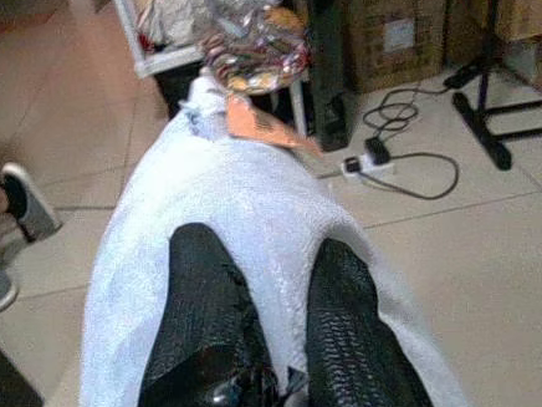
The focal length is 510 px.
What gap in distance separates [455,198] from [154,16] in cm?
106.1

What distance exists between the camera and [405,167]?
1364 mm

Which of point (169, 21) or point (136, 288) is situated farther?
point (169, 21)

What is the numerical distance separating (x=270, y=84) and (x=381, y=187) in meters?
0.39

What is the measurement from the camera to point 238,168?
11.9cm

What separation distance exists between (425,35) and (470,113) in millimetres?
316

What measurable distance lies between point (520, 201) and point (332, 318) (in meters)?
1.26

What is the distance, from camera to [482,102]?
1.37m

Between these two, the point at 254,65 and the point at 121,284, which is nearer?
the point at 121,284

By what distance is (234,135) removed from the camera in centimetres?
16.1

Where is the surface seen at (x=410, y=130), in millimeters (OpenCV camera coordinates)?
(393, -208, 1482)

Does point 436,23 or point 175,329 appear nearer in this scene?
point 175,329

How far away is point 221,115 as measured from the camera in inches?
6.94

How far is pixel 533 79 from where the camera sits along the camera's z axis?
150.1 centimetres

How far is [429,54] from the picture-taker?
1630 mm

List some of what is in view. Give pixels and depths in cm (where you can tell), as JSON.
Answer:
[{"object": "orange tag", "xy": [255, 126]}, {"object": "pillow", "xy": [249, 199], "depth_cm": 9.2}]

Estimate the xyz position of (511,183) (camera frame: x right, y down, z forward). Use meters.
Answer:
(0.564, -0.047, 1.253)

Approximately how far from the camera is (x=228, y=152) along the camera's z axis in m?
0.14
